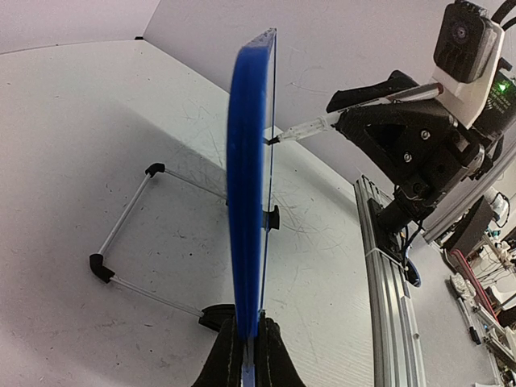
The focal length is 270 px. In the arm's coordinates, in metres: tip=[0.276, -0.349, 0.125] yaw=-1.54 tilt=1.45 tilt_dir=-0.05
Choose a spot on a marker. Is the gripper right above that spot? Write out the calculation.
Marker: at (310, 127)
Where the gripper would land: (161, 386)
Offset right in the picture ≈ 0.010 m
Offset up in the picture ≈ 0.100 m
Picture right, in the arm's axes = (cos(yaw), sin(yaw)) = (cos(-1.54), sin(-1.54)) = (0.031, -1.000)
Picture up, in the arm's axes = (-sin(yaw), cos(yaw)) = (1.000, 0.031)
Move = offset right × picture right + offset up × picture up = 0.010 × (0.031, -1.000) + 0.100 × (1.000, 0.031) = (0.100, -0.007) m
Target = tip + move = (0.276, -0.349) + (0.100, -0.007) = (0.376, -0.356) m
Length of the move = √(0.100² + (-0.007)²) = 0.100 m
Lined up (within 0.02 m)? 0.100 ≥ 0.02, so no
